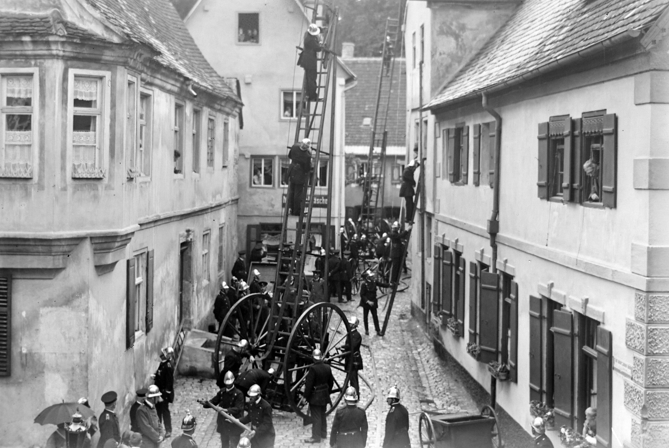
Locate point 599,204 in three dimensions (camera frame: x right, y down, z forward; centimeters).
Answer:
(337, -25, 1076)

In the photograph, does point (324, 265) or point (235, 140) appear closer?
point (324, 265)

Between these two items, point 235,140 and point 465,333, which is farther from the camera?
point 235,140

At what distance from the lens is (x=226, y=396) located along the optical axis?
43.1 feet

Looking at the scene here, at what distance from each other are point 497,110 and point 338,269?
12.1m

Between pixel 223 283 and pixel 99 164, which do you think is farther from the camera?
pixel 223 283

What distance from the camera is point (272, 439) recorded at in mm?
12876

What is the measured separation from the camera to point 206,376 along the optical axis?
60.0ft

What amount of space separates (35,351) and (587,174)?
324 inches

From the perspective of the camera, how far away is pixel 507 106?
50.7ft

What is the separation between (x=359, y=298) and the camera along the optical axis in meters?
29.4

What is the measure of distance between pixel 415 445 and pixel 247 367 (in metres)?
3.40

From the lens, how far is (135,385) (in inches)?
605

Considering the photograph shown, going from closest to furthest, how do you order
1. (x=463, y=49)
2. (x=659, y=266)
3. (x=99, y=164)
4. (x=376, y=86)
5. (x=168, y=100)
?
1. (x=659, y=266)
2. (x=99, y=164)
3. (x=168, y=100)
4. (x=463, y=49)
5. (x=376, y=86)

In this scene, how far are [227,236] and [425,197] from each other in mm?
7023

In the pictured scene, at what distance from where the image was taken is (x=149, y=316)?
53.8ft

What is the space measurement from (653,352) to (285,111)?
25069 mm

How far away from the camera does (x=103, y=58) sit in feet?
41.1

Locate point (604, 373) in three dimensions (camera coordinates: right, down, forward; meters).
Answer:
(3.27, 1.81, 10.27)

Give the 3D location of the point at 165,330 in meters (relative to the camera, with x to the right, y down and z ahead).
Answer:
(-3.63, 2.29, 18.09)

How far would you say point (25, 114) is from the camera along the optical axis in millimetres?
12275

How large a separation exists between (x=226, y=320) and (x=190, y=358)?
3.83m

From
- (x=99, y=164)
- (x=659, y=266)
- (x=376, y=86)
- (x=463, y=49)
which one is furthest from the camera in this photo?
(x=376, y=86)
